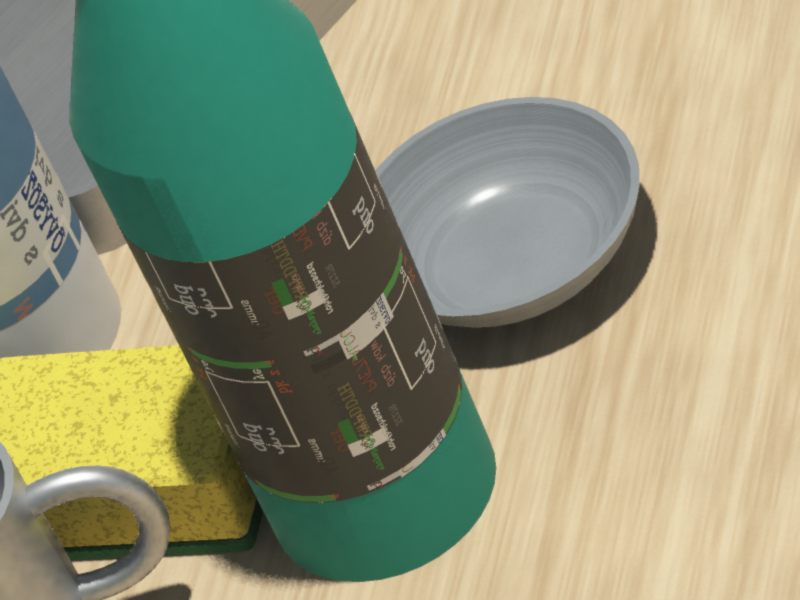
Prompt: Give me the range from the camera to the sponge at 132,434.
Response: 111.5cm

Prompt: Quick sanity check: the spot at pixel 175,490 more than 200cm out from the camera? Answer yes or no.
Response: no

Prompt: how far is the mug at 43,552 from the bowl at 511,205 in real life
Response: 21.9cm

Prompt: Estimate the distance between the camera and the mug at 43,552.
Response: 107.1cm

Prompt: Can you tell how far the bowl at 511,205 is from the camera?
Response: 118.6cm

